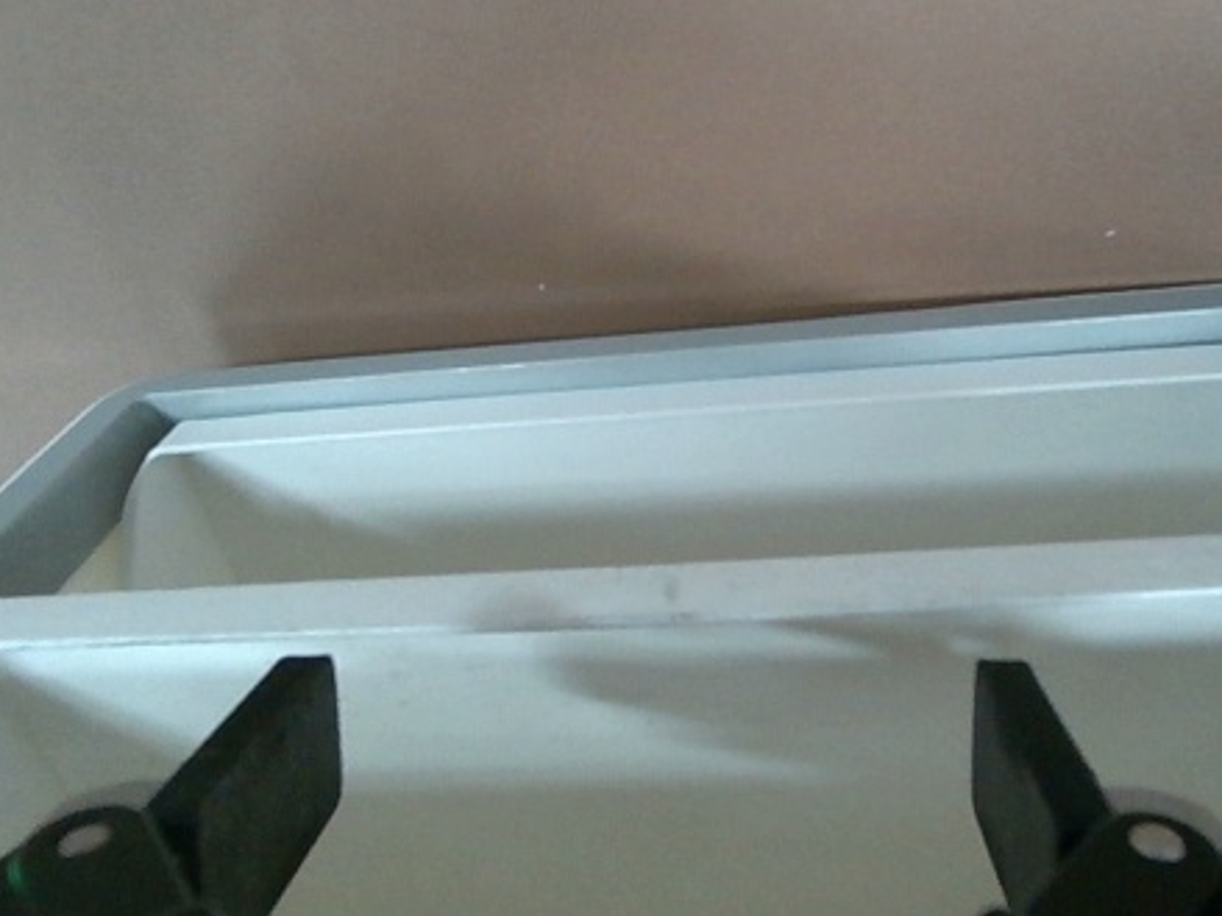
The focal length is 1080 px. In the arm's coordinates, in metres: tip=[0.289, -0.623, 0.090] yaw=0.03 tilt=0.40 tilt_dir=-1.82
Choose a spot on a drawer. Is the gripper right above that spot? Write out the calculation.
Drawer: pixel (747, 591)
Going straight down, the gripper lands at: (659, 707)
Offset right in the image ≈ 0.014 m
Offset up in the image ≈ 0.020 m
Image right, in the arm's axes = (cos(yaw), sin(yaw)) = (cos(0.03), sin(0.03)) = (1.000, 0.030)
Image up, in the arm's axes = (-sin(yaw), cos(yaw)) = (-0.030, 1.000)
Move = offset right · image right + offset up · image up = 0.014 · (1.000, 0.030) + 0.020 · (-0.030, 1.000) = (0.013, 0.020) m
Goal = tip + move = (0.289, -0.623) + (0.013, 0.020) = (0.302, -0.603) m
Length of the move = √(0.013² + 0.020²) = 0.024 m
Lined up (within 0.02 m)? 0.024 ≥ 0.02, so no
